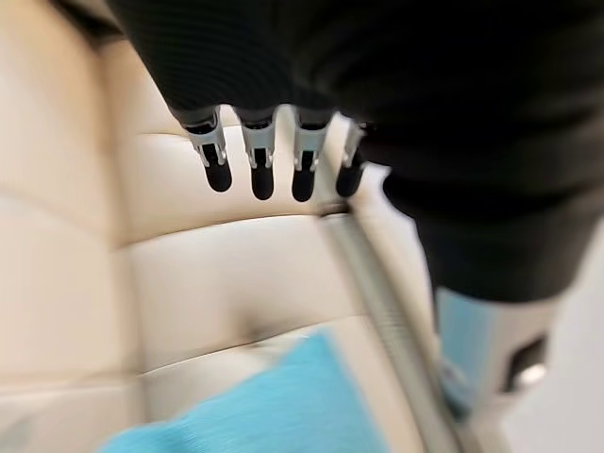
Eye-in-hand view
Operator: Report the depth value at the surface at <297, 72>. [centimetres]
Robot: 6.7 centimetres.
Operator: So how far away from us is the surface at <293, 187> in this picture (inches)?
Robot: 7.0 inches.
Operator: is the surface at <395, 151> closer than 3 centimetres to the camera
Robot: No.
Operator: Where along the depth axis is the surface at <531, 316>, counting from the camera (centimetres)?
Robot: 7.6 centimetres.
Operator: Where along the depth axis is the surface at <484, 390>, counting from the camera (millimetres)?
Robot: 103 millimetres.
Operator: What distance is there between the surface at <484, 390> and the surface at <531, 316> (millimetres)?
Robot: 42 millimetres.
